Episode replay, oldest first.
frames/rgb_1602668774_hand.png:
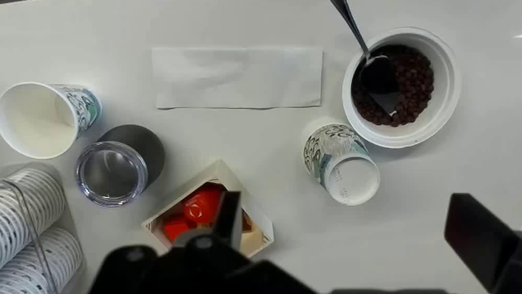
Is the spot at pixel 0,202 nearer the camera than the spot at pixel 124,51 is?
Yes.
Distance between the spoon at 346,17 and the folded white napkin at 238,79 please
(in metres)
Close to 0.165 m.
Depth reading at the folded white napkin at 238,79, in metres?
About 0.542 m from the camera.
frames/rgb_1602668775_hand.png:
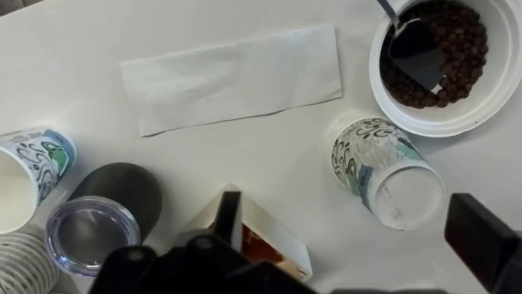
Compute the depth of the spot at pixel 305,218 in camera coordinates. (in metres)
Close to 0.481 m.
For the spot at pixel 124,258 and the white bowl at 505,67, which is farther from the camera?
It's the white bowl at 505,67.
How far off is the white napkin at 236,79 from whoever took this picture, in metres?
The depth is 0.427 m.
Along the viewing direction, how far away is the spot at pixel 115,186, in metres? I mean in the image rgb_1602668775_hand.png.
About 0.374 m from the camera.
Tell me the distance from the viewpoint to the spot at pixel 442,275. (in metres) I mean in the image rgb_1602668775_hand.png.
Estimated at 0.514 m.
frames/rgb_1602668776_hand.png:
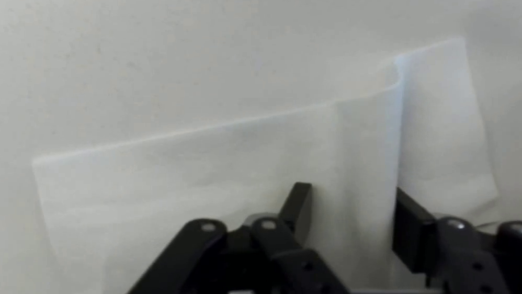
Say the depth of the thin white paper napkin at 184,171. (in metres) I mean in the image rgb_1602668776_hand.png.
Looks like 0.163 m.
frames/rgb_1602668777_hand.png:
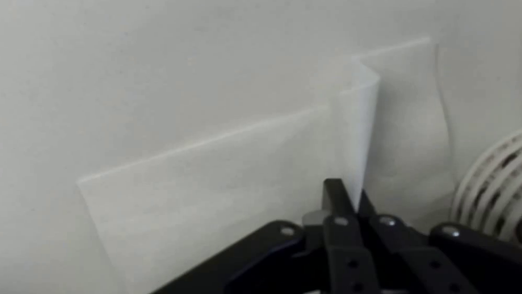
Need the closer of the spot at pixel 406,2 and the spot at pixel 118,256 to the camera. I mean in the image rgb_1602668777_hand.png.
The spot at pixel 406,2 is closest.
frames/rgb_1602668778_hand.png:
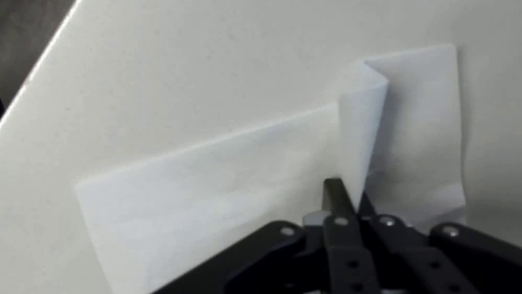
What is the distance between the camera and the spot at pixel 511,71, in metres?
It's about 0.157 m away.
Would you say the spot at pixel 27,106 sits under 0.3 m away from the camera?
Yes.
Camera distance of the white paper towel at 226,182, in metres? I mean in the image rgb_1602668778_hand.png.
About 0.175 m.
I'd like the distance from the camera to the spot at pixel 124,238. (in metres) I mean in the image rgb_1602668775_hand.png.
The spot at pixel 124,238 sits about 0.350 m away.
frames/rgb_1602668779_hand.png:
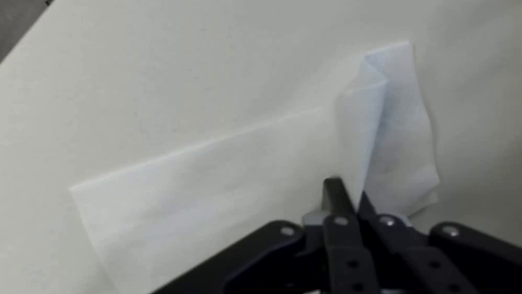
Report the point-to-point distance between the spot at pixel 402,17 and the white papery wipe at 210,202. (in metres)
Looks like 0.122 m.
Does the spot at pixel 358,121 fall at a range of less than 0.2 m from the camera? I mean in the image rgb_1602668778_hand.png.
Yes.
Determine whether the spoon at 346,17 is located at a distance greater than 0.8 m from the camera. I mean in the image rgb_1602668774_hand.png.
No.
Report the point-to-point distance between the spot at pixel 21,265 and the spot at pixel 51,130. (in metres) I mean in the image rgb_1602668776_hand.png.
Approximately 0.061 m.
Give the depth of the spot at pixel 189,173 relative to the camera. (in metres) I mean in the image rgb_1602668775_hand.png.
I'd estimate 0.459 m.
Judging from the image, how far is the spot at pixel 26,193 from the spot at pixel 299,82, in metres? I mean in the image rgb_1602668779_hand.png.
I'd say 0.132 m.
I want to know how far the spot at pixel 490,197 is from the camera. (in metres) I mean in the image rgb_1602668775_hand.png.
The camera is 0.480 m from the spot at pixel 490,197.
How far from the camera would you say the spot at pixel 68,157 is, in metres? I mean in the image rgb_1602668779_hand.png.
The depth is 0.172 m.
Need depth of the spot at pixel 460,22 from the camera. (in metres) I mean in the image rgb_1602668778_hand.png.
Depth: 0.154 m.
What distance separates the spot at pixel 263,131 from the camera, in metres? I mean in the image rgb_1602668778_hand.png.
Depth: 0.169 m.
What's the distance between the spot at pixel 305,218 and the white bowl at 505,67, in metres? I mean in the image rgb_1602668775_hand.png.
I'd say 0.273 m.
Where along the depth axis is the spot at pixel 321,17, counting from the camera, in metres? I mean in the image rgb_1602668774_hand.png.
About 0.524 m.
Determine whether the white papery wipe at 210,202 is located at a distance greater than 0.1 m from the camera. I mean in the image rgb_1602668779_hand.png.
Yes.
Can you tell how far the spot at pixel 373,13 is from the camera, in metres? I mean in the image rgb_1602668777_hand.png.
0.159 m, roughly.
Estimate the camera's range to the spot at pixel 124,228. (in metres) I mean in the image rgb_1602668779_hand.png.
The camera is 0.180 m from the spot at pixel 124,228.
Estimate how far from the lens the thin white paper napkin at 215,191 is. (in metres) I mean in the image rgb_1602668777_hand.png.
Estimated at 0.178 m.
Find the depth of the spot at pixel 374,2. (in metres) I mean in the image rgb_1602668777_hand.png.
Looks like 0.158 m.
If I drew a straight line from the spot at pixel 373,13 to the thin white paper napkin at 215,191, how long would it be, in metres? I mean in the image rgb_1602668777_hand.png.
0.103 m or so.
